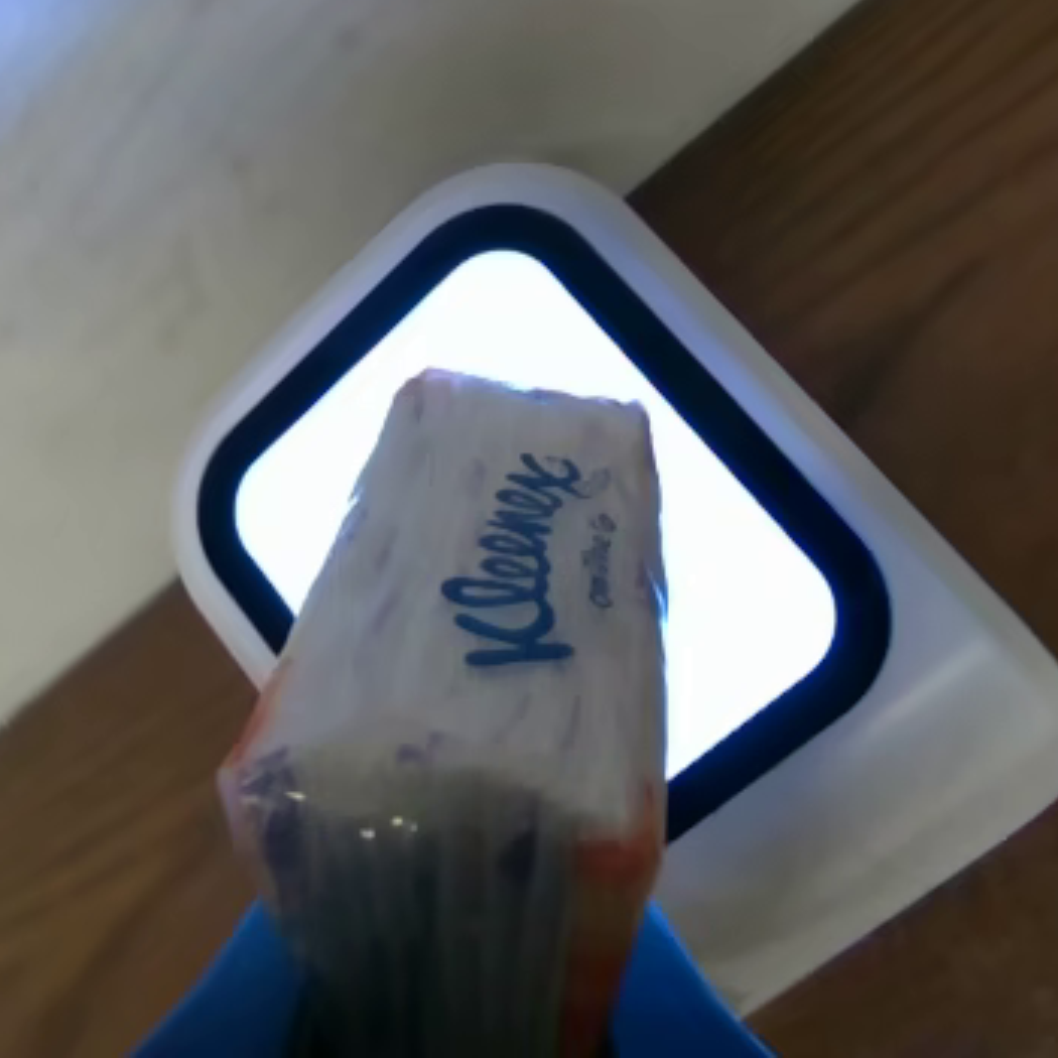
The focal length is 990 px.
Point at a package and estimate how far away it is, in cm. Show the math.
Position in the image: (442, 769)
Opposite edges: (255, 713), (663, 713)
Apparent size = 663 - 255 = 408 px
True size ≈ 2.6 cm
Depth = focal length · true size / apparent size = 990 · 2.6 / 408 = 6.3 cm
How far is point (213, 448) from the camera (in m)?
0.154
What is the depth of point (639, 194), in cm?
23.0
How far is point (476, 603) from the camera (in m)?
0.067
